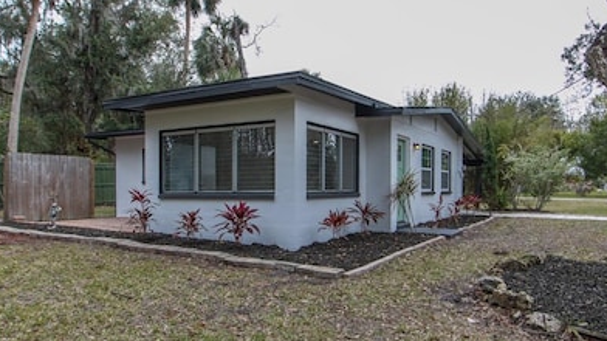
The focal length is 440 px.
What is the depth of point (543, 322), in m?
3.795
